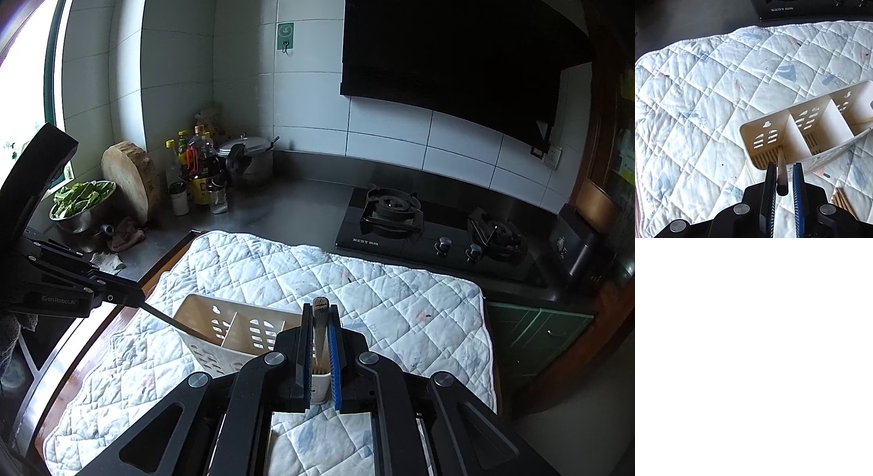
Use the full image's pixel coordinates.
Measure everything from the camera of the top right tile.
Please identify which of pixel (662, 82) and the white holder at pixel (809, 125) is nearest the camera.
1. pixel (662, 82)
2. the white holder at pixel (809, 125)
2
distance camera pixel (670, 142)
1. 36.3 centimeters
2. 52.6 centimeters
1
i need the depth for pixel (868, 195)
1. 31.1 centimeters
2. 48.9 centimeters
1
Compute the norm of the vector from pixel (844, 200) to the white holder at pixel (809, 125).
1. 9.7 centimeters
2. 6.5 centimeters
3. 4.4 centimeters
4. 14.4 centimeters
4
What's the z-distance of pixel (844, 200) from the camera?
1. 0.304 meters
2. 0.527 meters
1
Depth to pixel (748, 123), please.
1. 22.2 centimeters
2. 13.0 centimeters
1
